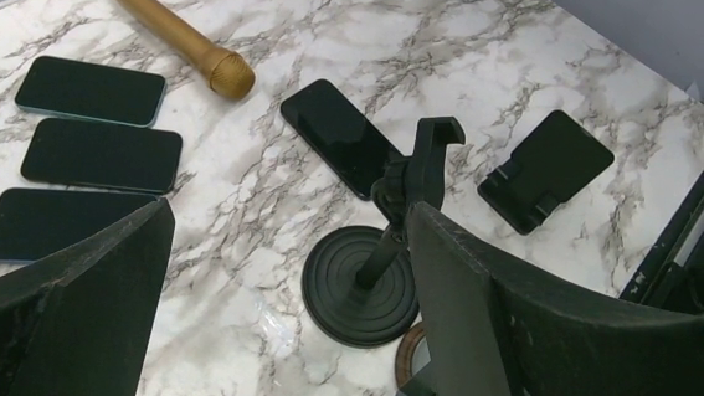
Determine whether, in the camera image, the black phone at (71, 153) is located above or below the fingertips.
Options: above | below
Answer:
above
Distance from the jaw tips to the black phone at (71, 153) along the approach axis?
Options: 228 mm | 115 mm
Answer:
228 mm
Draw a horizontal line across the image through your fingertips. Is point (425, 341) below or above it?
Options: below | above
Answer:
below
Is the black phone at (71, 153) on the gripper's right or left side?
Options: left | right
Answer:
left
